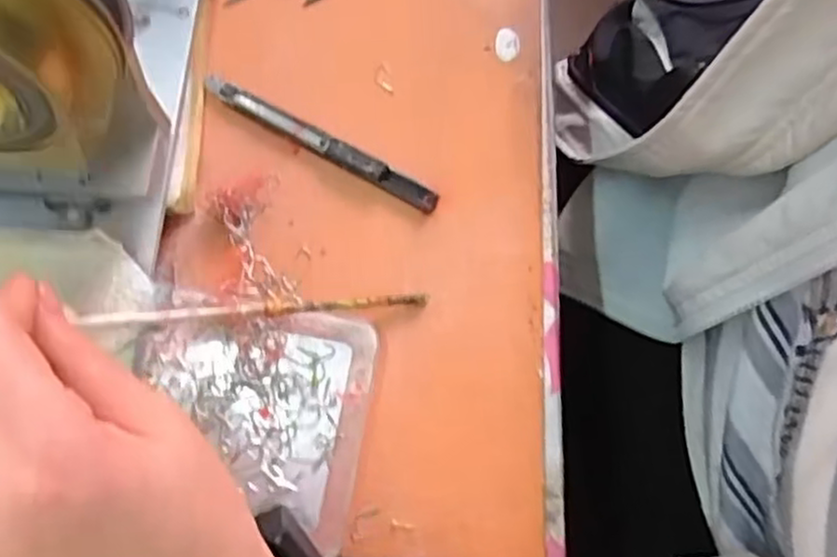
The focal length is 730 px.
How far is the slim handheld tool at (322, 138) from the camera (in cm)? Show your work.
Edge pixels: (206, 82), (436, 205)
Actual size parallel to the image plane ≈ 13.1 cm
Size in the image = sqrt((436 - 206)^2 + (205 - 82)^2) = 261 px
Depth = focal length * actual size / size in the image = 730 * 13.1 / 261 = 36.6 cm
